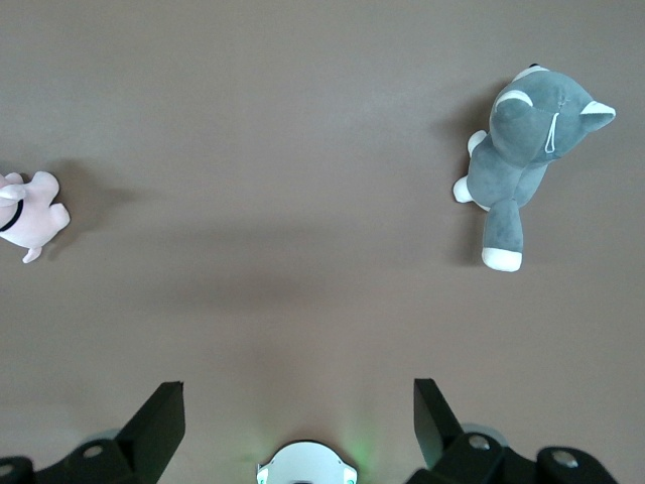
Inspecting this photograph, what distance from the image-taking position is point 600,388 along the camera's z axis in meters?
0.687

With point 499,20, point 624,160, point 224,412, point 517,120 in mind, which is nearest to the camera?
point 517,120

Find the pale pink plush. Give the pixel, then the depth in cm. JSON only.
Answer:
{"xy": [29, 212], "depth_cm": 57.7}

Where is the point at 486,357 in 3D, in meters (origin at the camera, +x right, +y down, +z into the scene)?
(0.283, 0.200, 0.680)

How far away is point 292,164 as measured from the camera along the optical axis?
619 millimetres

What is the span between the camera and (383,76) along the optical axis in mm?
586

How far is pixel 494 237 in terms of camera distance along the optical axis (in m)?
0.531

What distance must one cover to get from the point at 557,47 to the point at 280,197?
471 millimetres

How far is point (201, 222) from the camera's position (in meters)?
0.643

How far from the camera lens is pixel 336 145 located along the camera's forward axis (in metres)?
0.611

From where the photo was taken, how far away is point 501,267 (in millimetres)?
534

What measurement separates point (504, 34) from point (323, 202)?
0.365m

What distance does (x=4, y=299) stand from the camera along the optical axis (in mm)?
683

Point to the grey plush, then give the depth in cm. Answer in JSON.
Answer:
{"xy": [524, 162], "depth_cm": 49.9}

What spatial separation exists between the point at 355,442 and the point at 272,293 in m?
0.325

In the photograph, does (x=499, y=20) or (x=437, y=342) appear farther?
(x=437, y=342)

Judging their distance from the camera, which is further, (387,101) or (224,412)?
(224,412)

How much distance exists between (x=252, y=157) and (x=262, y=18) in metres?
0.204

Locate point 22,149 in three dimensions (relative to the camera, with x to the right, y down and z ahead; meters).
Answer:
(-0.489, -0.152, 0.625)
